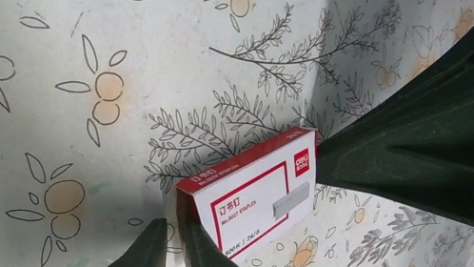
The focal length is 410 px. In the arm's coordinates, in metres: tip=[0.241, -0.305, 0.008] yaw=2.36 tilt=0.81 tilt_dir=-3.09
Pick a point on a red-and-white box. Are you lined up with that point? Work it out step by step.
Red-and-white box: at (248, 196)
Spot straight below the gripper: (169, 223)
Error right in the picture ≈ 0.027 m
Error up in the picture ≈ 0.008 m
Picture right, in the arm's axes = (cos(yaw), sin(yaw)) = (cos(2.36), sin(2.36)) = (-0.710, 0.704)
Picture up, in the arm's axes = (-sin(yaw), cos(yaw)) = (-0.704, -0.710)
Move = error right * picture right + error up * picture up = 0.027 * (-0.710, 0.704) + 0.008 * (-0.704, -0.710) = (-0.025, 0.013) m
Goal = tip + move = (0.241, -0.305) + (-0.025, 0.013) = (0.216, -0.292) m
Distance to move = sqrt((-0.025)^2 + 0.013^2) = 0.028 m
Lined up (within 0.02 m)? 0.028 >= 0.02, so no
